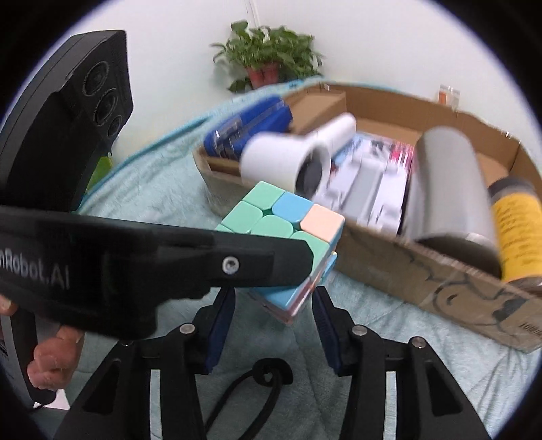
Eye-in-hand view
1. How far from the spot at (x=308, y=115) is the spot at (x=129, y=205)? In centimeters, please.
31.8 centimeters.
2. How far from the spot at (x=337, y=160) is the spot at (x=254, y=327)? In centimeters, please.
17.8 centimeters.
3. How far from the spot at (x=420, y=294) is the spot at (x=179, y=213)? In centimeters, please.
26.8 centimeters.
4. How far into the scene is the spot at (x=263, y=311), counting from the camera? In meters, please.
0.155 meters.
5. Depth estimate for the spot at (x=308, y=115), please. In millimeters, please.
258 millimeters.
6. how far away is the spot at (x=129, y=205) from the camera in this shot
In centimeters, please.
28.8 centimeters.
